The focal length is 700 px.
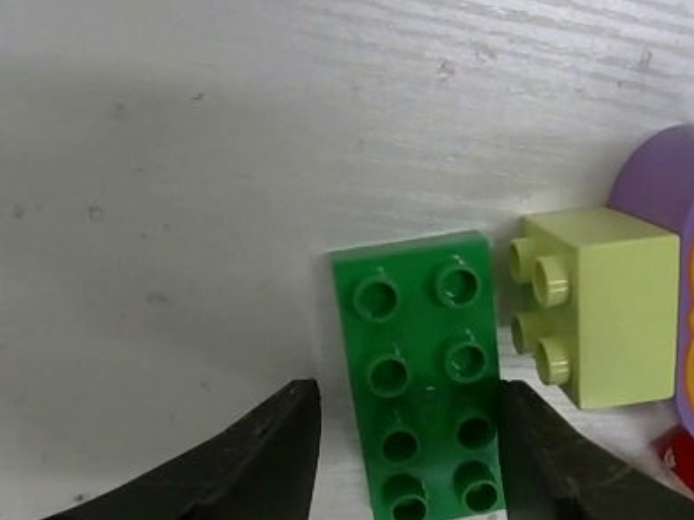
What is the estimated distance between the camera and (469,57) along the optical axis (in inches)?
5.46

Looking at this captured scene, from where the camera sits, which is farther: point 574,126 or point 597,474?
point 574,126

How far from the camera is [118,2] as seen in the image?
0.438ft

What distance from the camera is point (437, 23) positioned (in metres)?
0.137

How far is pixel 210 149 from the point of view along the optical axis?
0.140 meters

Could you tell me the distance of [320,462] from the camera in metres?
0.157

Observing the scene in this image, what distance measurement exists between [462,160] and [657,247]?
44mm

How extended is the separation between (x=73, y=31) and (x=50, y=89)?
11 mm

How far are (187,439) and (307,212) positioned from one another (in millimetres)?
56

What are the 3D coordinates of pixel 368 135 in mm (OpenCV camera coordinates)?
(5, -24, 141)

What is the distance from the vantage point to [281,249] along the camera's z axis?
5.71 inches

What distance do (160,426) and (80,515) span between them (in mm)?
72

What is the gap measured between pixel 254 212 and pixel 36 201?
0.041 m

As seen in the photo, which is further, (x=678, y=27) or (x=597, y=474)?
(x=678, y=27)

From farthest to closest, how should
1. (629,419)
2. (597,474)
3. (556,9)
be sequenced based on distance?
1. (629,419)
2. (556,9)
3. (597,474)

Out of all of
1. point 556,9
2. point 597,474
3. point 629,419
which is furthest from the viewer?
point 629,419

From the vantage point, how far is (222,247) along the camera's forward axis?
14.4 cm

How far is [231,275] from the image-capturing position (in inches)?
5.74

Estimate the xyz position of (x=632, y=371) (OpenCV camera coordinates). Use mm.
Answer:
(53, 21, 123)

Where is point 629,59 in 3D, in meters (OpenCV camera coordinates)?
(0.058, -0.041, 0.140)

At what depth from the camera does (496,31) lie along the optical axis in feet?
0.452

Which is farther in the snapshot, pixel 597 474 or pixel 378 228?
pixel 378 228

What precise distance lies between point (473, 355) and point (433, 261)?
0.022 metres
